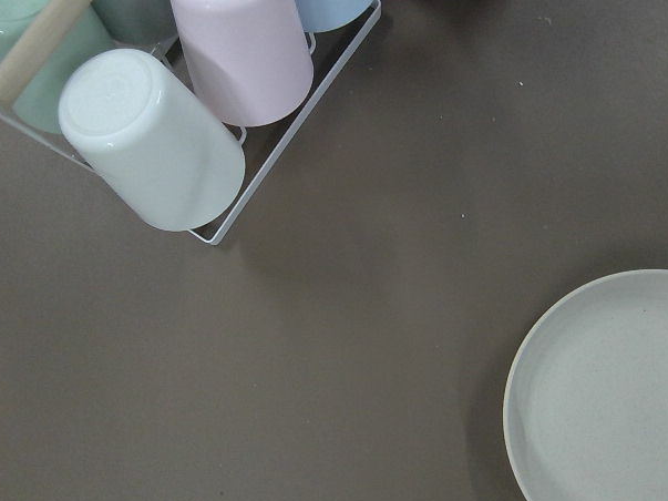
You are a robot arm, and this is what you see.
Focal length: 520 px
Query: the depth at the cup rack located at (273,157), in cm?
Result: around 39.5 cm
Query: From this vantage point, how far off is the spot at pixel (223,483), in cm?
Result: around 37.0 cm
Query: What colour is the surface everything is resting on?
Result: Dark brownish-grey
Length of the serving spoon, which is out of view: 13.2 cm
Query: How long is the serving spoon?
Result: 13.2 cm
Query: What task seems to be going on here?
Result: It looks like tableware is being handled or put away, but the exact task isn't clear.
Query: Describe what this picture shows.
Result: Several pastel cups sit upside down in a metal rack on a dark brownish-grey surface, with part of a pale round plate at the right edge.
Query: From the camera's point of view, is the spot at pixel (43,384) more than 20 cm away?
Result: yes
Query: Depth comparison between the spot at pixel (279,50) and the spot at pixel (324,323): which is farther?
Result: the spot at pixel (324,323)
